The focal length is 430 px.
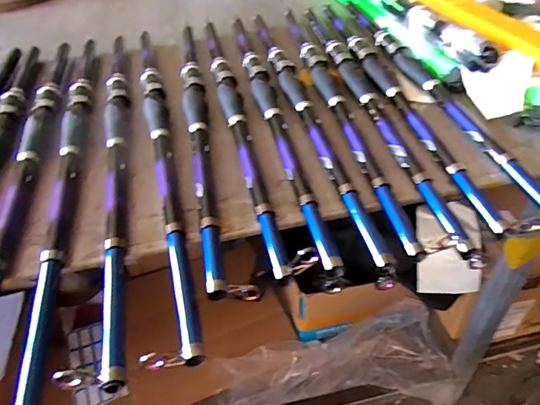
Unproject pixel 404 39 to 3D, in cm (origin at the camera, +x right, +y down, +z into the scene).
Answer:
(21.3, -25.8, 67.7)

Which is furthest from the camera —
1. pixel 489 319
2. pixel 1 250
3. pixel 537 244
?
pixel 489 319

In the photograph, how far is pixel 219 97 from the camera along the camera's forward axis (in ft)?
1.94

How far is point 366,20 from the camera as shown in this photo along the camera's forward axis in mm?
767

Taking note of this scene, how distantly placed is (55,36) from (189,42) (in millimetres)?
286

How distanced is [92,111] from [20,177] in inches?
5.74

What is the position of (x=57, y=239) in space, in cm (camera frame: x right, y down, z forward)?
(-21.2, 3.7, 42.6)

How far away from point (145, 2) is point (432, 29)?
0.65m

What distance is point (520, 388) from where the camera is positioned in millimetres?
1061

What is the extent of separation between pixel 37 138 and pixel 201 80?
0.790 ft

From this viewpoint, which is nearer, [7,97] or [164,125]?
[164,125]

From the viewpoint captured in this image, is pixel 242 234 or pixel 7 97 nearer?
pixel 242 234

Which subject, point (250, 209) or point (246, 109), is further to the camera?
point (246, 109)

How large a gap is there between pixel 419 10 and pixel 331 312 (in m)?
0.63

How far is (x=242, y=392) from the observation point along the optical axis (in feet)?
3.17

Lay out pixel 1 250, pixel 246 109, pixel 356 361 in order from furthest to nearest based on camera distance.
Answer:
pixel 356 361, pixel 246 109, pixel 1 250

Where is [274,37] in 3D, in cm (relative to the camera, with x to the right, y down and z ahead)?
(0.8, -28.7, 74.7)

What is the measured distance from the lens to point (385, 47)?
682 millimetres

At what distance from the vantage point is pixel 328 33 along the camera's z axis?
74.7 cm

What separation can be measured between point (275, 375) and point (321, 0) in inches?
32.49

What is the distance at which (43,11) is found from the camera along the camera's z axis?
907 millimetres

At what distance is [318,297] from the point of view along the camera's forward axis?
941 millimetres

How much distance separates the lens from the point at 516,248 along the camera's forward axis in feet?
2.17
